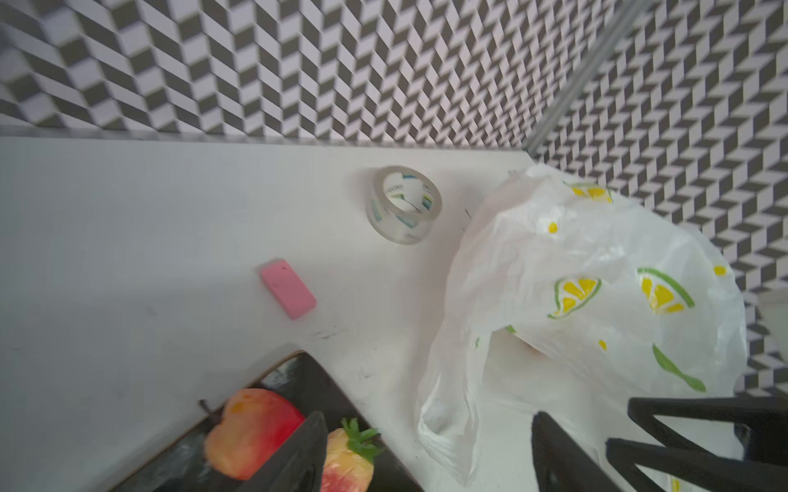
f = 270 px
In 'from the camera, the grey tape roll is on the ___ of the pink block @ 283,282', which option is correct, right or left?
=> right
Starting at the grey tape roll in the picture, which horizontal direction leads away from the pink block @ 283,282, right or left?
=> right
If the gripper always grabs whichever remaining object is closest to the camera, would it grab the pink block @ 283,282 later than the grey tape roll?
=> no
